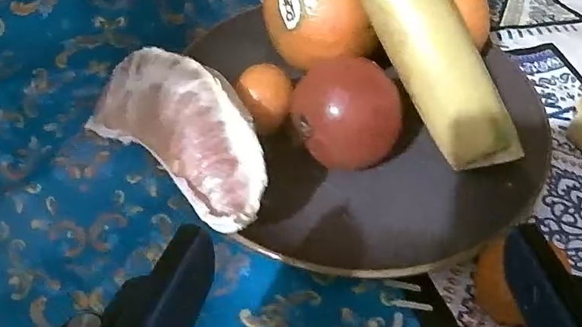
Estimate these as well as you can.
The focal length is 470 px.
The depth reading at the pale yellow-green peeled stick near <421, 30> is 20.1 cm.
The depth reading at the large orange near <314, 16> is 21.8 cm.
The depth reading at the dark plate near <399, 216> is 19.5 cm.
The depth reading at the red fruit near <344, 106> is 19.1 cm.
